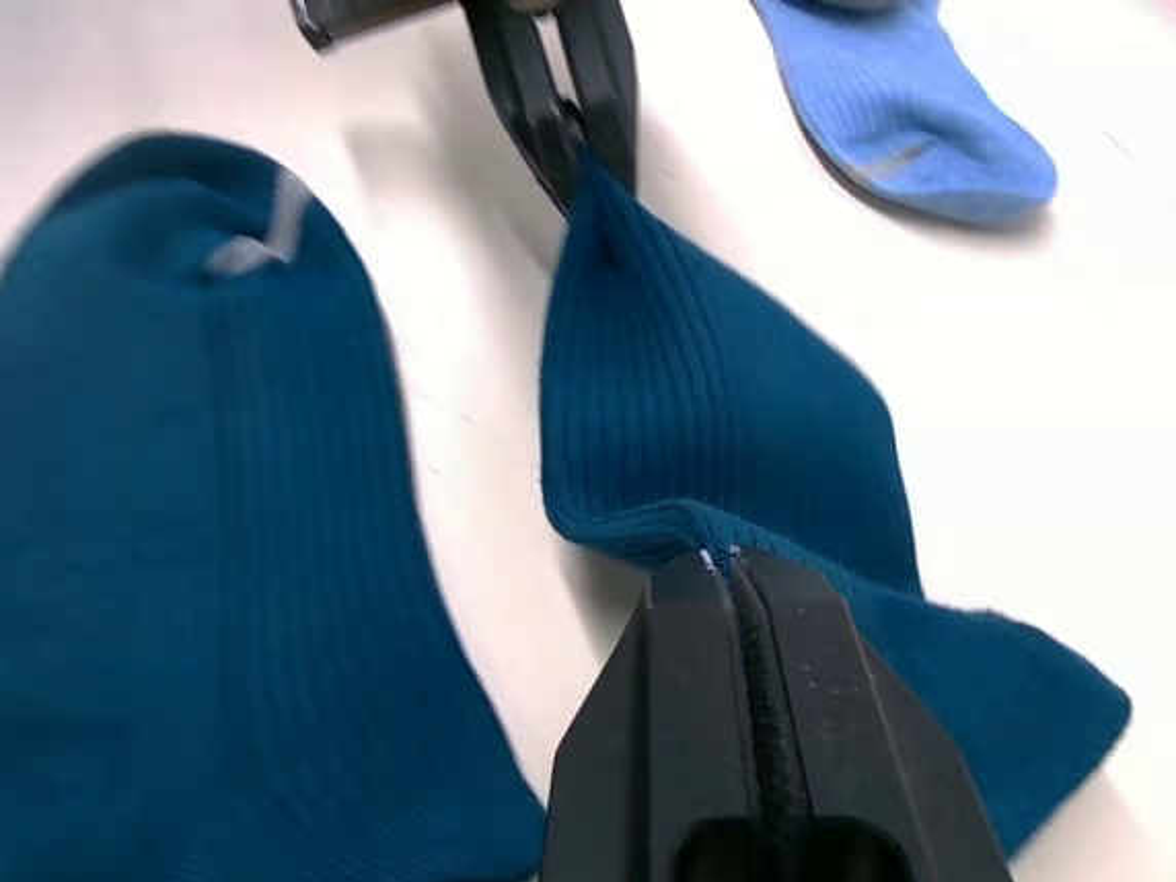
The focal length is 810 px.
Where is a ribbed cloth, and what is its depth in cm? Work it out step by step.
Pixel: (702, 412)
Edge pixels: (548, 321), (1101, 762)
Span in the image = sqrt((1101 - 548)^2 + (762 - 321)^2) = 707 px
Actual span ≈ 13.7 cm
Depth = focal length * actual span / span in the image = 810 * 13.7 / 707 = 15.7 cm
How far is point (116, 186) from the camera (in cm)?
19.2
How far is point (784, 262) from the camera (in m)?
0.227
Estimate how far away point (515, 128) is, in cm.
18.0
